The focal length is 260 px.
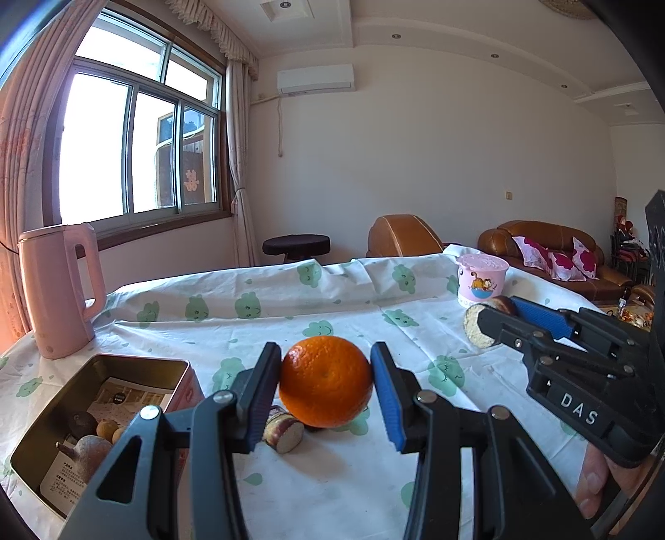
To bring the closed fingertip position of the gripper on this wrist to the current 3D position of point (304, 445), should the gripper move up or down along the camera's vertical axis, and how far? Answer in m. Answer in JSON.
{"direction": "down", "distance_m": 0.094}

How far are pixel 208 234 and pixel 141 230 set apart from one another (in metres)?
0.74

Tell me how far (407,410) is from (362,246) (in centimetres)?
250.7

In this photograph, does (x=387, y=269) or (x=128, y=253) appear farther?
(x=128, y=253)

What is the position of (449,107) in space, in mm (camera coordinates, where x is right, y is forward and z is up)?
(1281, 1924, 1831)

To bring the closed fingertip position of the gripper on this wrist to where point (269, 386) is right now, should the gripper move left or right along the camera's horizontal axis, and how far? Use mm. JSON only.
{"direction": "left", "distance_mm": 21}

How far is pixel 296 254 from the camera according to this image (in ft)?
6.85

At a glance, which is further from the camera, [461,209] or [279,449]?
[461,209]

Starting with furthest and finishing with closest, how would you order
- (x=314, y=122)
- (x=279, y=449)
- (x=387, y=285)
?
(x=314, y=122) → (x=387, y=285) → (x=279, y=449)

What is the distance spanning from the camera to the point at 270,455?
6.40 inches

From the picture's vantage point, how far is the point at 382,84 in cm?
194.5

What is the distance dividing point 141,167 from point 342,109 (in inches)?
74.98

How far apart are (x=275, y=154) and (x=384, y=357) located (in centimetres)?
263.9

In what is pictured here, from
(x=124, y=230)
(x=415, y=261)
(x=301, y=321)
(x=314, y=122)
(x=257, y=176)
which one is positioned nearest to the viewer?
(x=301, y=321)

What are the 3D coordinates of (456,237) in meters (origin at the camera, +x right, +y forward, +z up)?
(1.371, 2.364, 0.488)

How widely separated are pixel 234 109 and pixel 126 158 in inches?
48.36

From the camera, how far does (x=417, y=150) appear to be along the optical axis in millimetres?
2142

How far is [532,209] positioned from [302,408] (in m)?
3.26

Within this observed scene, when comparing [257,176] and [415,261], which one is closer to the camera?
[415,261]

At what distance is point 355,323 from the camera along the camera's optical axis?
14.73 inches

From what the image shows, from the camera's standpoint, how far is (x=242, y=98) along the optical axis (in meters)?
1.88

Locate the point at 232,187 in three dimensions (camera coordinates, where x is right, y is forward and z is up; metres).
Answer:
(-0.874, 2.153, 0.908)

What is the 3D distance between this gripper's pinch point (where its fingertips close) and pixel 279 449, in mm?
98

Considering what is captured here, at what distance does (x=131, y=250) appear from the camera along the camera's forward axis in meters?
1.08

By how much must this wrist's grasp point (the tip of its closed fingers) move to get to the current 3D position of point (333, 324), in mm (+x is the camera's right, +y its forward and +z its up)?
(13, 244, -25)

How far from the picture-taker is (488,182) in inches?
83.52

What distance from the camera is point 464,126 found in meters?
1.97
